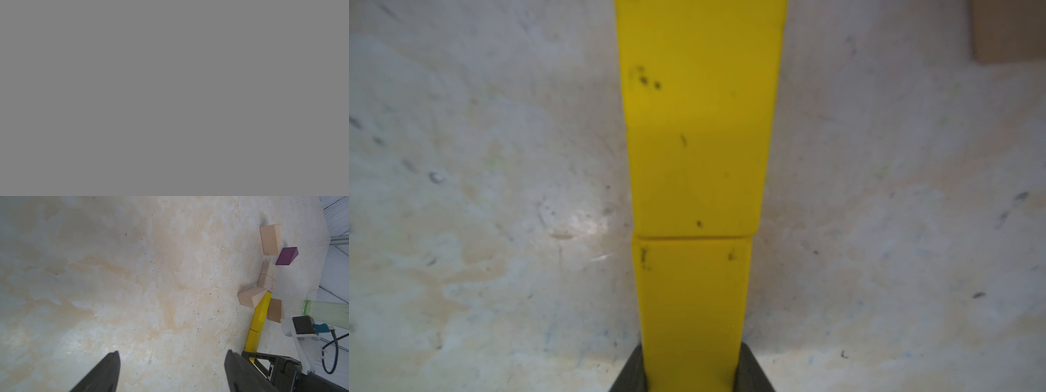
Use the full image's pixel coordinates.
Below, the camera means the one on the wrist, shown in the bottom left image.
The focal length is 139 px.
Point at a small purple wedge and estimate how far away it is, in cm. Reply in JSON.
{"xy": [287, 256], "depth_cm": 35.4}
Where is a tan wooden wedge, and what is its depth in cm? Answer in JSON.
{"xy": [250, 297], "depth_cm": 26.2}
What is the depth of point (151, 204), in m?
0.165
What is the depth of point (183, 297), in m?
0.206
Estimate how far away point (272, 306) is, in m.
0.347
